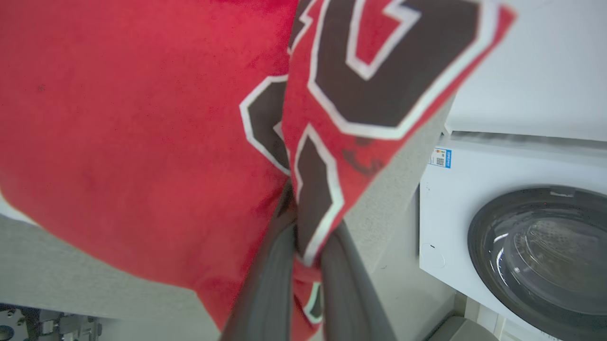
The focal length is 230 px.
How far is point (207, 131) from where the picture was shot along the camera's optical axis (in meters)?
0.13

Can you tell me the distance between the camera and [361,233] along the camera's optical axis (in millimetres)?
250

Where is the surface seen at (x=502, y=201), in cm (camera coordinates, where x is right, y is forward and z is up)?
(61.7, 69.4, -10.6)

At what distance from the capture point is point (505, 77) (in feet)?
1.93

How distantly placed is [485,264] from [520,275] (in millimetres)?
104

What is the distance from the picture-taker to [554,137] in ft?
2.13

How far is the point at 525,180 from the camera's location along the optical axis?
65.2 cm

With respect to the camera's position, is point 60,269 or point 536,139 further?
point 536,139

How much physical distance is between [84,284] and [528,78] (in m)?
0.87

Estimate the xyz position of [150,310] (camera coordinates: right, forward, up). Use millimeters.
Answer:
(-108, 161, -103)

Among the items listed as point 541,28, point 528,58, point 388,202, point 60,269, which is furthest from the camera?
point 528,58

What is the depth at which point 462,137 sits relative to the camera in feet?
2.77

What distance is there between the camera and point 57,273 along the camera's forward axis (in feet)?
0.42

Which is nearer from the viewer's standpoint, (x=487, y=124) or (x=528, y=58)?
(x=528, y=58)

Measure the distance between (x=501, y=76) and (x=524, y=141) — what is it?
24.9 centimetres

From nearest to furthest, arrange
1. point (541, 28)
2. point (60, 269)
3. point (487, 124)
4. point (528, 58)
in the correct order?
point (60, 269), point (541, 28), point (528, 58), point (487, 124)

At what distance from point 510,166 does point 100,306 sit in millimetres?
930

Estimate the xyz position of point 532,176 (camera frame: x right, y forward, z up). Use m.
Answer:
(0.659, 0.635, -0.027)

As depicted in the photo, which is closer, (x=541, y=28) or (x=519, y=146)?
(x=541, y=28)

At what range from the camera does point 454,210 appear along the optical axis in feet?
2.81

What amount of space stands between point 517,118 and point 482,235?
393mm

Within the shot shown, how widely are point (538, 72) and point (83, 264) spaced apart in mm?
851

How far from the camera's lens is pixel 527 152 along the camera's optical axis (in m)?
0.66
